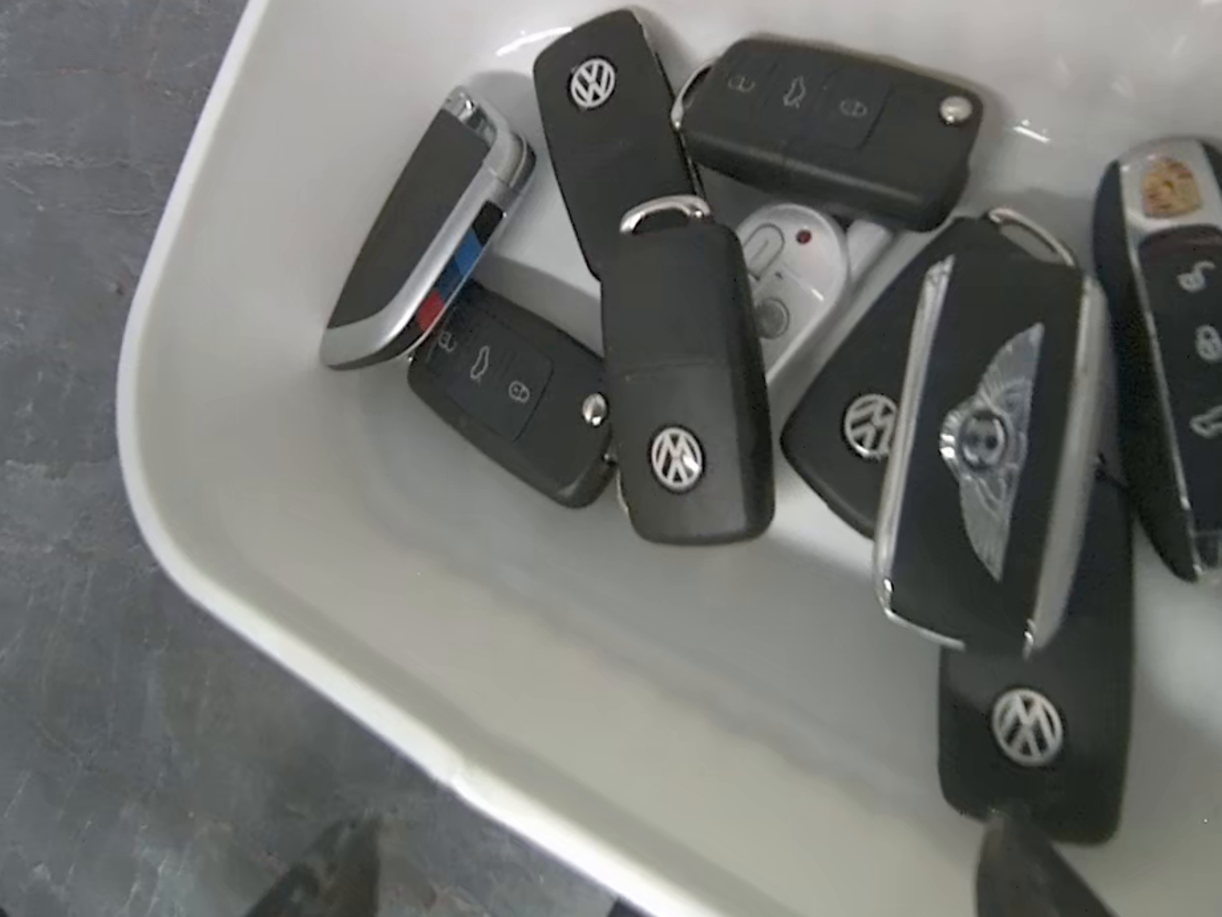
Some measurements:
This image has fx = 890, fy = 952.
If the black car key at (x=850, y=132) stays put and the badge-up car key at (x=469, y=165) is nudged sideways toward it, is the badge-up car key at (x=469, y=165) nudged right or left?
A) left B) right
Answer: B
Reading the scene right to left like a line of text, which comes first, the badge-up car key at (x=469, y=165) or the black car key at (x=850, y=132)?
A) the black car key B) the badge-up car key
Answer: A
